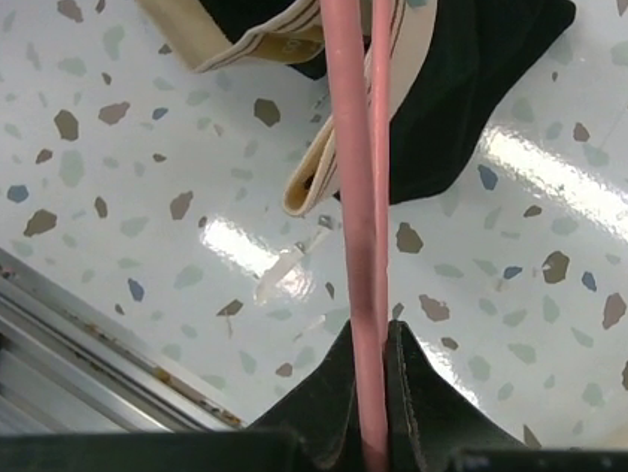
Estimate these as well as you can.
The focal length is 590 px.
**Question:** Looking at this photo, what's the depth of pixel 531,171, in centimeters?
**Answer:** Approx. 32.6 cm

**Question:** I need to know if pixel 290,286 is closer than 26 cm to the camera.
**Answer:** Nope

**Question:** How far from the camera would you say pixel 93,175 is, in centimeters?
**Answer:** Approx. 40.0 cm

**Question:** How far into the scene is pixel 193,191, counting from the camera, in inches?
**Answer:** Approx. 15.0 in

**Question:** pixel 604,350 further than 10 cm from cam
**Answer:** Yep

